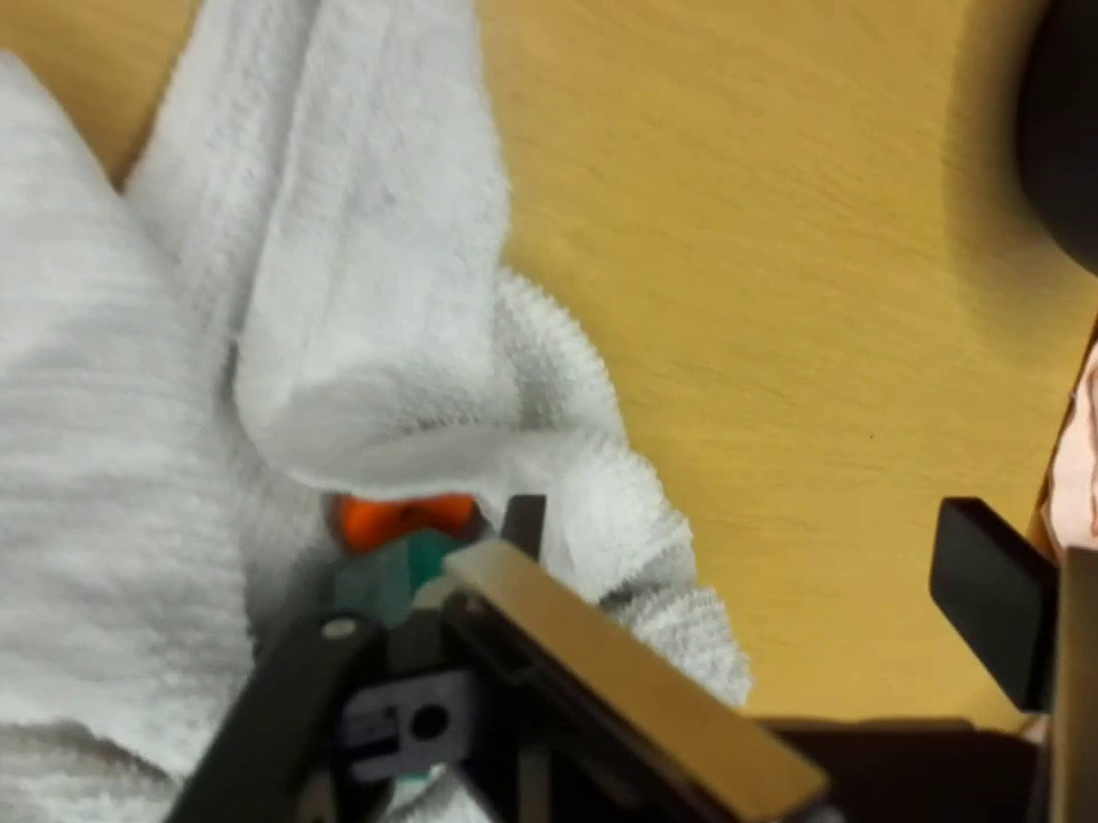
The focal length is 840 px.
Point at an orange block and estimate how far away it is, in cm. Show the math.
Position in the image: (397, 520)
Edge pixels: (337, 524), (472, 524)
Apparent size = 472 - 337 = 135 px
True size: about 3.7 cm
Distance from the camera = focal length * true size / apparent size = 840 * 3.7 / 135 = 23.0 cm
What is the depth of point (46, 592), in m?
0.150
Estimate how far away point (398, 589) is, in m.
0.216
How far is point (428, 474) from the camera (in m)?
0.212
